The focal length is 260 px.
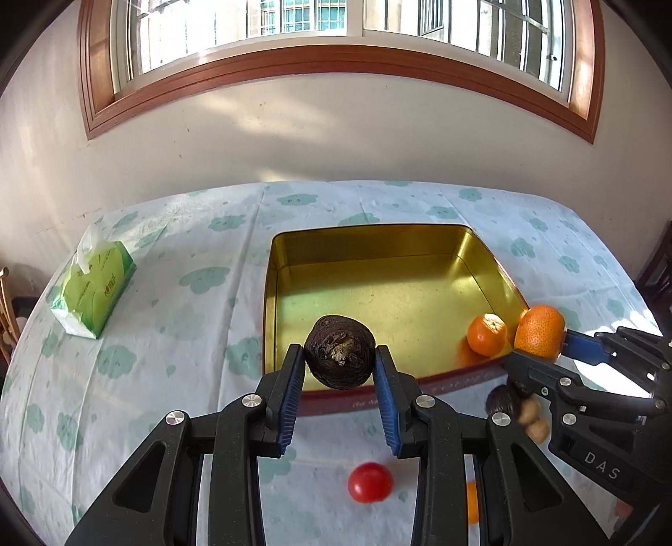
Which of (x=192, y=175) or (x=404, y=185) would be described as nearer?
(x=404, y=185)

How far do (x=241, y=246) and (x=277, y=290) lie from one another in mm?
103

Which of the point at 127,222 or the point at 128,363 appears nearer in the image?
the point at 128,363

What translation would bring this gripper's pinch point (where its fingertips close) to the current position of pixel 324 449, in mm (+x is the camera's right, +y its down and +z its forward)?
(-10, 89, 35)

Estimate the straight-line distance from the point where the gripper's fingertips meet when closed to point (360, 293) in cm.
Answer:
14.8

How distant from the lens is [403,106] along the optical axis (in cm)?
46.4

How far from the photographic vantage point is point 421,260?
312 millimetres

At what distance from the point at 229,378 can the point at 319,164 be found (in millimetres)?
514

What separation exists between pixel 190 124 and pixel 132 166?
0.231 meters

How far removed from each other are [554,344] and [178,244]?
45.0cm

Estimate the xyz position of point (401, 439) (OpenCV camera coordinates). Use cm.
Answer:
(2.0, 4.7, 6.7)

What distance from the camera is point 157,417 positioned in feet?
0.553

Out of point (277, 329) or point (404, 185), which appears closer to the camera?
point (277, 329)

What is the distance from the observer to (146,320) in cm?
24.2

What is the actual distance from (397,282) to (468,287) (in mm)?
90

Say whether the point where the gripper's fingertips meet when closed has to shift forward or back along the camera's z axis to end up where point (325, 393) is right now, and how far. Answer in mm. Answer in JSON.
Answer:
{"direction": "forward", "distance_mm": 20}

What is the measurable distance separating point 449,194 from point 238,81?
0.510m

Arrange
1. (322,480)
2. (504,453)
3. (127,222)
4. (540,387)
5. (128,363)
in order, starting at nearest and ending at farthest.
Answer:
1. (504,453)
2. (540,387)
3. (322,480)
4. (128,363)
5. (127,222)

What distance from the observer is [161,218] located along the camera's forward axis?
0.399 metres

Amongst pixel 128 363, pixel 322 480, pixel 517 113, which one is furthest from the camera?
pixel 517 113

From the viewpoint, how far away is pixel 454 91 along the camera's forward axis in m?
0.426

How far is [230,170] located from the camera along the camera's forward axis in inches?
21.85

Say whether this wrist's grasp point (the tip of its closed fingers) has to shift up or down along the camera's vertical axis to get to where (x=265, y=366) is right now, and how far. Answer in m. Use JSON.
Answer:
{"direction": "down", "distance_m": 0.021}

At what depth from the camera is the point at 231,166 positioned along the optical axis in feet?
1.802

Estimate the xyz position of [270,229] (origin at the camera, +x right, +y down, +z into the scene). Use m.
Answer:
(-0.097, -0.079, 0.360)

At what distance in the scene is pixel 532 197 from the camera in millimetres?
490

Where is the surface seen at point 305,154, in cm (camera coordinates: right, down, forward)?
(-7.3, -30.0, 54.4)
